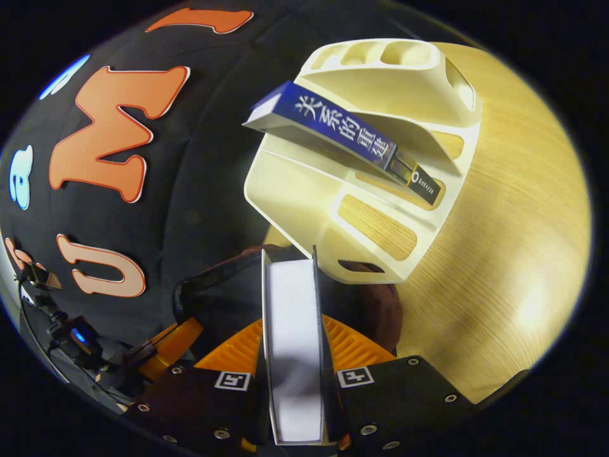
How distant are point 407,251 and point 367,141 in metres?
0.191

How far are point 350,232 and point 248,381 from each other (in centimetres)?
31.3

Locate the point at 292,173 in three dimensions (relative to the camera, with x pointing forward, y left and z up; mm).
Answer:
(323, 19, 103)

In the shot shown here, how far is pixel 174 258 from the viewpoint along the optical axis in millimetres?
492

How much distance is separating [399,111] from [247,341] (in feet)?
1.220

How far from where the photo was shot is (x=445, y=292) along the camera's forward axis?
0.208 metres

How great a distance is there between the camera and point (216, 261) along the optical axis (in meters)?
0.571

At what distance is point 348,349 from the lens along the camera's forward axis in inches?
3.62

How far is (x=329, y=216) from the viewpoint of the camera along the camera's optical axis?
386mm

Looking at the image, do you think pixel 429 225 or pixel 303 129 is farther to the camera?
pixel 429 225

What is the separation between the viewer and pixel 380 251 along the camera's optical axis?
29.7 cm

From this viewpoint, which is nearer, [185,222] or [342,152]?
[342,152]

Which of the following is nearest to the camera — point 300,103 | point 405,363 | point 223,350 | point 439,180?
point 405,363

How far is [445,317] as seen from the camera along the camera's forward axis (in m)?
0.196

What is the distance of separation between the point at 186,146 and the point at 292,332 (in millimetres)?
481

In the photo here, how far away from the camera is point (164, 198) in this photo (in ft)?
1.341

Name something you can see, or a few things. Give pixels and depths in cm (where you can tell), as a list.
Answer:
- wooden table [512,254]
- cream bookshelf [297,203]: 34.8 cm
- white-covered book [294,355]: 10.1 cm

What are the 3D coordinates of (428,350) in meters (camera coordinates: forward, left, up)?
(0.194, -0.181, -0.189)
